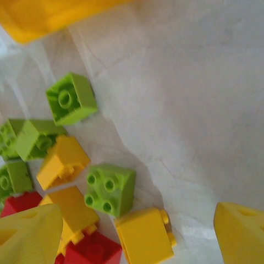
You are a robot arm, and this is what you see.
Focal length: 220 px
Input: Is it more than 7 centimeters from the camera to the yellow brick near [145, 236]? Answer in JSON.
Output: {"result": true}
Input: Quick check: how far is the yellow brick near [145, 236] from the green brick near [109, 189] in centimeters? Answer in JSON.
Output: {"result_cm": 3.9}
Input: The green brick near [109, 189] or point [25, 133], farther from camera? Answer in JSON.
Output: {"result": "point [25, 133]"}
Input: What's the camera depth reading for point [138, 40] in centimeters? Answer in JSON.
Output: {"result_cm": 16.4}
Input: how about point [127, 212], is it farther than 29 centimeters from the camera
Answer in JSON.
Output: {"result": false}
Input: what is distance of point [88, 202] to the camera
Measure in centimeters. Answer in JSON.
Output: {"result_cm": 16.1}
Input: For my depth test, please say which of point [27, 58] and point [211, 38] is the farther object. Answer in JSON.
Output: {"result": "point [27, 58]"}
Input: Please verify whether the lens is less than 10 centimeters from point [37, 201]. Answer in JSON.
Output: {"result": false}
